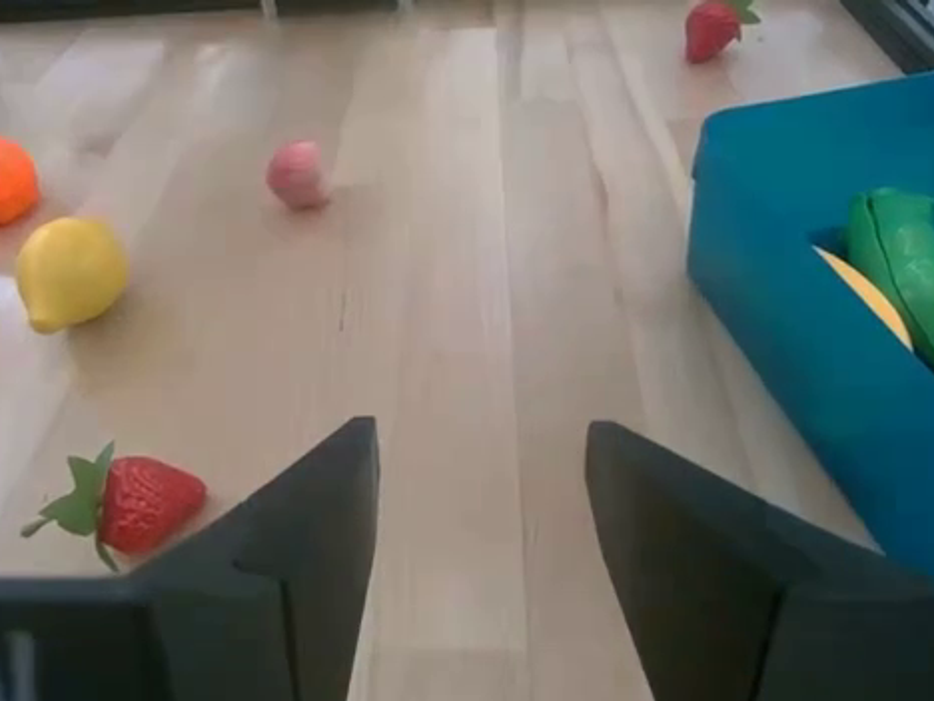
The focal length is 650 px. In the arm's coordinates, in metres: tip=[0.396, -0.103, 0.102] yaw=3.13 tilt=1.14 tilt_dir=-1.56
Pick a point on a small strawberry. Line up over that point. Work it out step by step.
Small strawberry: at (134, 500)
Where the gripper would land: (470, 687)
Gap right in the picture ≈ -0.107 m
Gap up in the picture ≈ 0.051 m
Picture right, in the arm's axes = (cos(yaw), sin(yaw)) = (cos(3.13), sin(3.13)) = (-1.000, 0.012)
Picture up, in the arm's axes = (-sin(yaw), cos(yaw)) = (-0.012, -1.000)
Move = gap right * picture right + gap up * picture up = -0.107 * (-1.000, 0.012) + 0.051 * (-0.012, -1.000) = (0.106, -0.052) m
Goal = tip + move = (0.396, -0.103) + (0.106, -0.052) = (0.502, -0.155) m
Distance to move = sqrt(0.106^2 + (-0.052)^2) = 0.118 m
Lined up already (within 0.02 m)? 0.118 >= 0.02, so no
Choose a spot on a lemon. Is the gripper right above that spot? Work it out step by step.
Lemon: at (72, 266)
Where the gripper would land: (470, 687)
Gap right in the picture ≈ -0.161 m
Gap up in the picture ≈ 0.156 m
Picture right, in the arm's axes = (cos(yaw), sin(yaw)) = (cos(3.13), sin(3.13)) = (-1.000, 0.012)
Picture up, in the arm's axes = (-sin(yaw), cos(yaw)) = (-0.012, -1.000)
Move = gap right * picture right + gap up * picture up = -0.161 * (-1.000, 0.012) + 0.156 * (-0.012, -1.000) = (0.159, -0.158) m
Goal = tip + move = (0.396, -0.103) + (0.159, -0.158) = (0.555, -0.261) m
Distance to move = sqrt(0.159^2 + (-0.158)^2) = 0.224 m
Lined up (within 0.02 m)? 0.224 >= 0.02, so no
